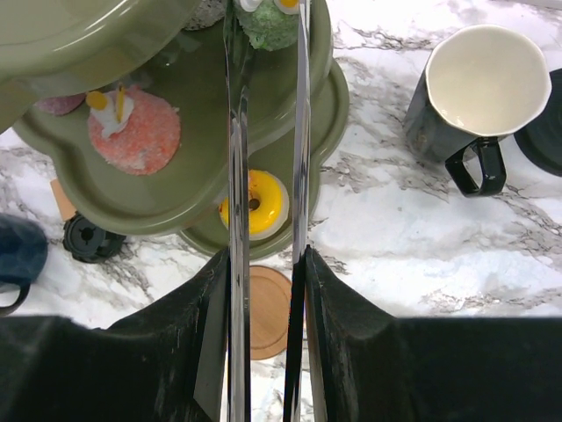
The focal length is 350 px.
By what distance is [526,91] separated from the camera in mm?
233

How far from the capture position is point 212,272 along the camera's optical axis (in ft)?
0.38

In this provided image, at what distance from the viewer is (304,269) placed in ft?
0.46

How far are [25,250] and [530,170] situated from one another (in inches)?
20.18

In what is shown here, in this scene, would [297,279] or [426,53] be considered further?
[426,53]

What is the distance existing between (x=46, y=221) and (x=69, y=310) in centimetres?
10.5

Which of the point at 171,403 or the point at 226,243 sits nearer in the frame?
the point at 171,403

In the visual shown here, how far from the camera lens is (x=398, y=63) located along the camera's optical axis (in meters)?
0.36

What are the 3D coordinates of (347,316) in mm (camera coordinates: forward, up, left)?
(79, -24, -15)

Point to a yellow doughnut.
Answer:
[253,203]

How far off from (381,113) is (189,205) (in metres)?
0.24

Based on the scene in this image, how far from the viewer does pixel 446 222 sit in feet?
1.09

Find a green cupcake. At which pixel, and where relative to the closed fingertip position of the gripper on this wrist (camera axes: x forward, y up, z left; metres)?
(266, 25), offset (0.027, 0.116, 0.003)

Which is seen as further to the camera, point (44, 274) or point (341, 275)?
point (44, 274)

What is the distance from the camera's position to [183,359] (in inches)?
2.91

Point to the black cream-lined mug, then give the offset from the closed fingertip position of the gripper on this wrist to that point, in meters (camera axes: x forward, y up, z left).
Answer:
[474, 97], offset (0.088, 0.100, -0.139)

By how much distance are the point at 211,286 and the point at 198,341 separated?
19 millimetres

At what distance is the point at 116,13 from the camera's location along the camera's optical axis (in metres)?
0.10

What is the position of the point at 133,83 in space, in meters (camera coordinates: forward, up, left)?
(0.213, 0.081, 0.094)

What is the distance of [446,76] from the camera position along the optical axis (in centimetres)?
24.2
